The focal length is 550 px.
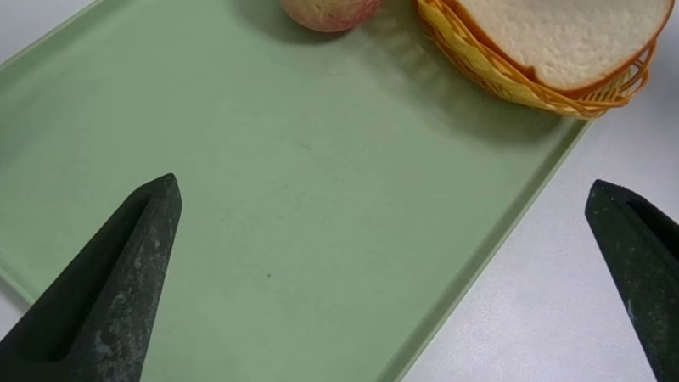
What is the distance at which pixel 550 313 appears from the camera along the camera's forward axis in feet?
1.037

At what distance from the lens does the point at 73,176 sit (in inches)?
11.45

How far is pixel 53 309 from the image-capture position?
8.1cm

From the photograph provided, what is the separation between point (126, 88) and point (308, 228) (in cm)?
13.2

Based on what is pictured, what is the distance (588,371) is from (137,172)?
0.907 ft

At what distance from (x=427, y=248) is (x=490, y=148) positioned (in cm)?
8.1

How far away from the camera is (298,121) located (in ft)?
1.077

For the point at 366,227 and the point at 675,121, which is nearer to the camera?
the point at 366,227

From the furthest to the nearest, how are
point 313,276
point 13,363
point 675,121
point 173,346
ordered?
point 675,121
point 313,276
point 173,346
point 13,363

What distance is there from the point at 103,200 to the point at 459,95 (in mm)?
224

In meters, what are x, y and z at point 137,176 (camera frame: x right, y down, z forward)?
(-0.110, -0.007, 0.298)

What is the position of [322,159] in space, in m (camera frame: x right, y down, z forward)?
(-0.010, -0.018, 0.323)

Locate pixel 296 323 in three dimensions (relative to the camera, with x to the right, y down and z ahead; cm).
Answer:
(-2.2, 7.0, 28.5)

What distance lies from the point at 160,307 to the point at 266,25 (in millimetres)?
184

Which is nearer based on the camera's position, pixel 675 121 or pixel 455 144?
pixel 455 144

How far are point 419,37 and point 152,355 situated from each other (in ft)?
0.837

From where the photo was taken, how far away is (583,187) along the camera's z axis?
0.352 m

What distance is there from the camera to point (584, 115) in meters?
0.318

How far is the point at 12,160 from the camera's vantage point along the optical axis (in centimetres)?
28.7

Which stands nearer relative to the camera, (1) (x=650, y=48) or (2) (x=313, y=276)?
(2) (x=313, y=276)

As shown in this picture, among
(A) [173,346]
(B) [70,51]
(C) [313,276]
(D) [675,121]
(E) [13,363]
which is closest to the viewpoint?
(E) [13,363]

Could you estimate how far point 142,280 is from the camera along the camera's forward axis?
0.097 m

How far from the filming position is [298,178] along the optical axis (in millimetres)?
315
